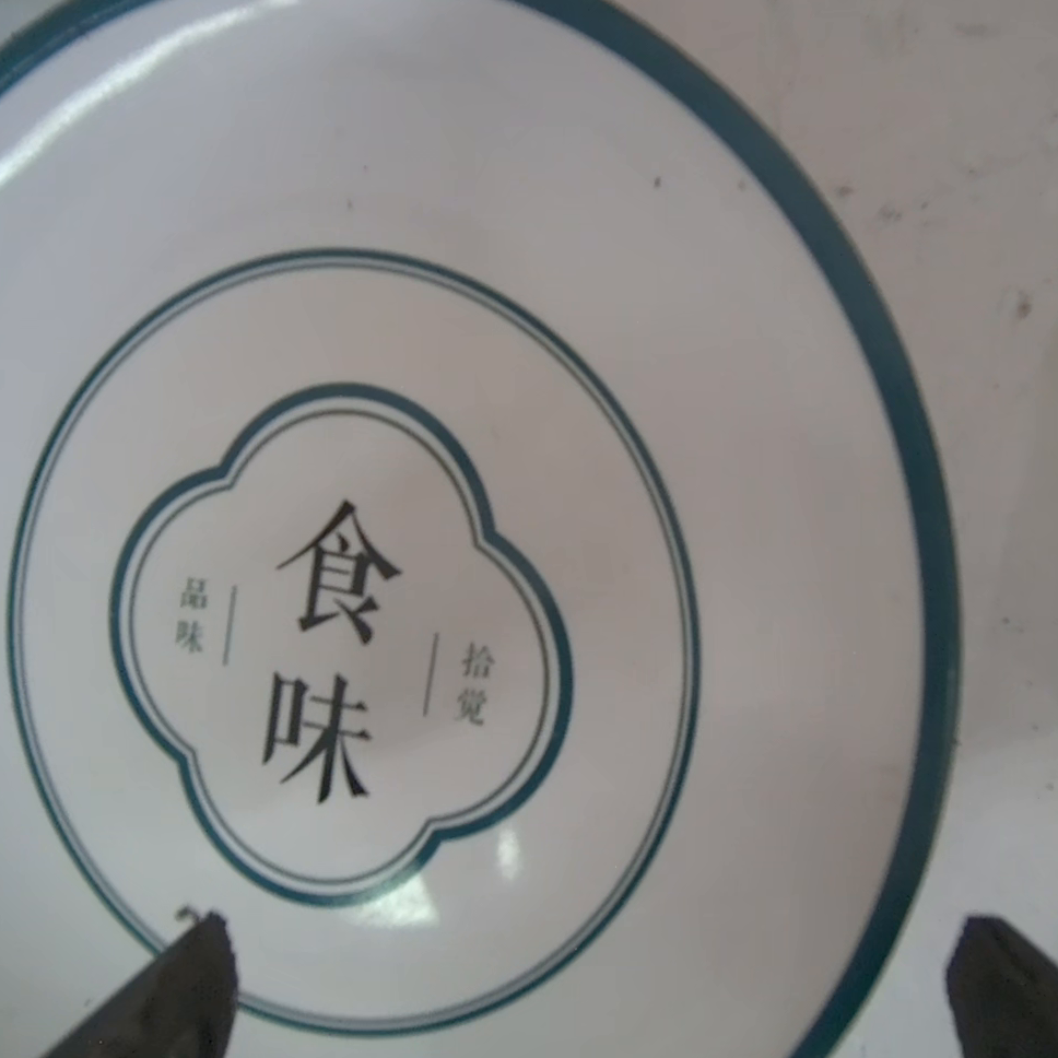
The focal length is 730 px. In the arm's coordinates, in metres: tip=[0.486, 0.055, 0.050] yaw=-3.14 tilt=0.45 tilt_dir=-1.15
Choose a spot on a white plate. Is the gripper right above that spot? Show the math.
White plate: at (364, 577)
Where the gripper would land: (611, 880)
Error right in the image ≈ -0.040 m
Error up in the image ≈ 0.043 m
Image right, in the arm's axes = (cos(yaw), sin(yaw)) = (cos(-3.14), sin(-3.14)) = (-1.000, -0.002)
Image up, in the arm's axes = (-sin(yaw), cos(yaw)) = (0.002, -1.000)
Move = error right × image right + error up × image up = -0.040 × (-1.000, -0.002) + 0.043 × (0.002, -1.000) = (0.040, -0.043) m
Goal = tip + move = (0.486, 0.055) + (0.040, -0.043) = (0.526, 0.012) m
Distance to move = √(0.040² + (-0.043)²) = 0.059 m
Lined up (within 0.02 m)? 0.059 ≥ 0.02, so no
